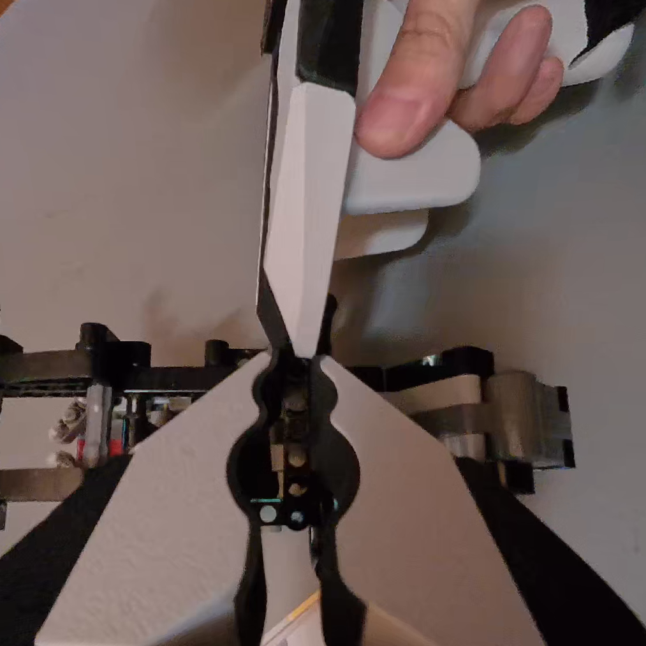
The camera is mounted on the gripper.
farther of point column 306, row 623 and point column 414, row 495: Point column 306, row 623.
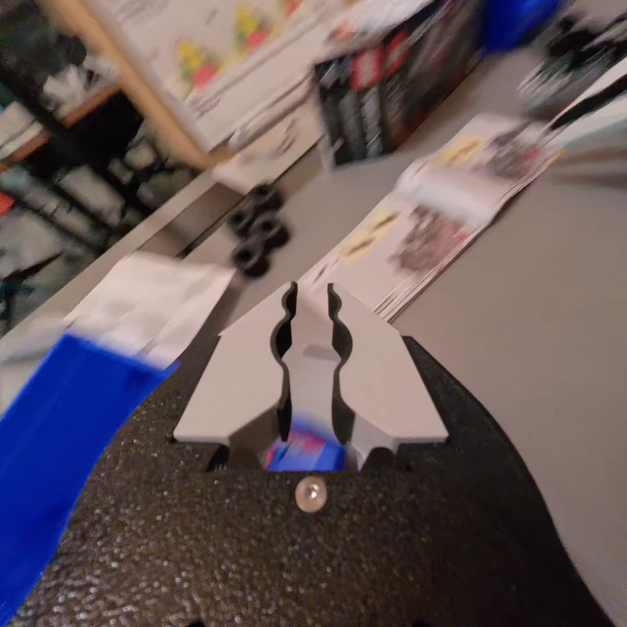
farther of point column 238, row 147 and point column 433, row 291: Point column 238, row 147.
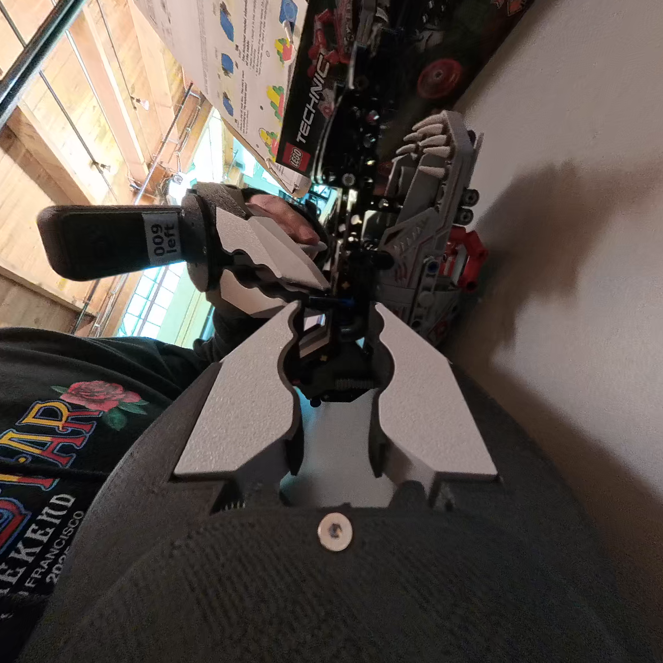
farther of point column 227, row 464 and point column 106, row 16: Point column 106, row 16.
